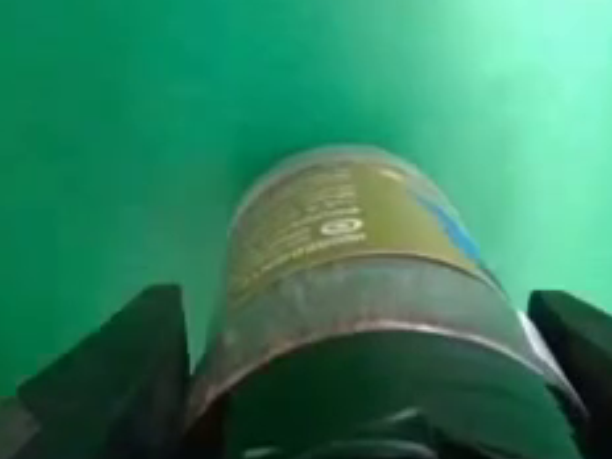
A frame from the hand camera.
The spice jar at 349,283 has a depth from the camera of 89 mm.
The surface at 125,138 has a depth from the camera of 176 mm.
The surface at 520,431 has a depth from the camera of 67 mm.
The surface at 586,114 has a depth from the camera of 178 mm.
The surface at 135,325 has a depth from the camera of 92 mm.
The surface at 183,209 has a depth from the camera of 181 mm.
